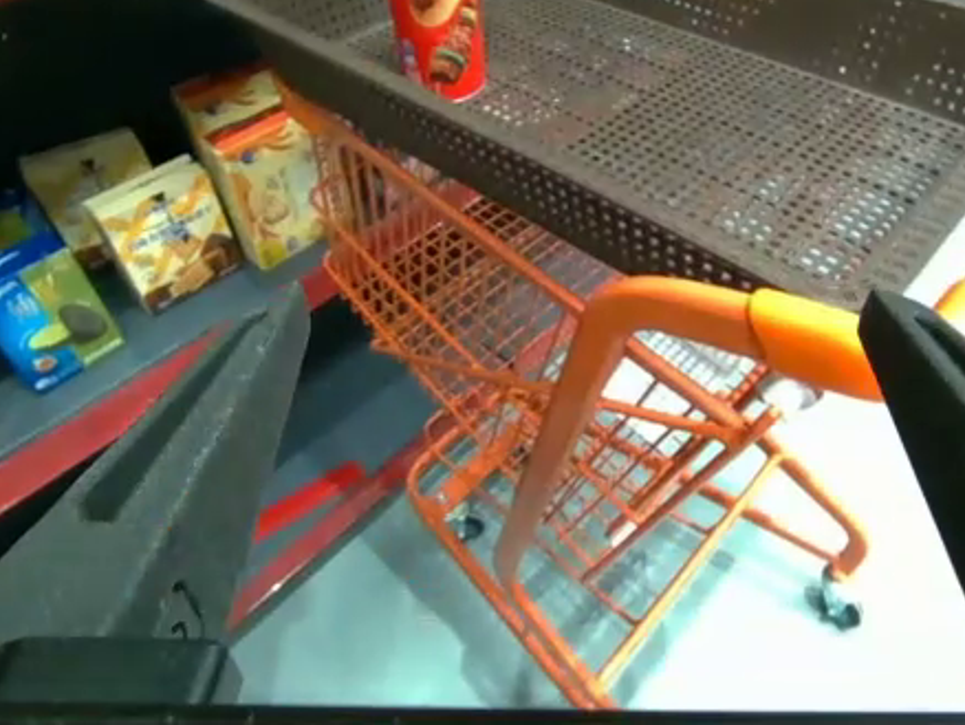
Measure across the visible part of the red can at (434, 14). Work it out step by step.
True size ≈ 6.0 cm
Edge pixels: (396, 19), (479, 9)
Apparent size = √((479 − 396)² + (19 − 9)²) = 84 px
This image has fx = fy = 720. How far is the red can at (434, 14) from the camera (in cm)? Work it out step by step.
Depth = focal length × true size / apparent size = 720 × 6.0 / 84 = 51.4 cm
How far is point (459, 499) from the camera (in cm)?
108.5
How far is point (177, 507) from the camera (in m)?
0.077
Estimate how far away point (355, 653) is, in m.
1.039
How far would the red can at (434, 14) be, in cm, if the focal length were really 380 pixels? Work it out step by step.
Depth = focal length × true size / apparent size = 380 × 6.0 / 84 = 27.1 cm
